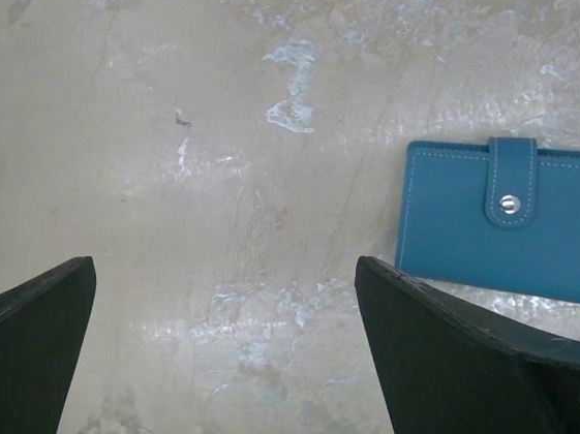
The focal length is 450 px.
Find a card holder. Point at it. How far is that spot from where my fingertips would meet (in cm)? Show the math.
Where the fingertips would meet: at (222, 272), depth ≈ 14.8 cm
Card holder: at (517, 214), depth ≈ 22.5 cm
Ahead = object depth - fingertip depth = 22.5 - 14.8 = 7.7 cm
Right of the fingertips ≈ 14.8 cm
Down from the fingertips ≈ -1.5 cm
Distance = sqrt(ahead^2 + right^2 + down^2) = sqrt(7.7^2 + 14.8^2 + (-1.5)^2) = 16.8 cm
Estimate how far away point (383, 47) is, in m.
0.27
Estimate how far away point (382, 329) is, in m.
0.12
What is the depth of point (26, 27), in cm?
36.0
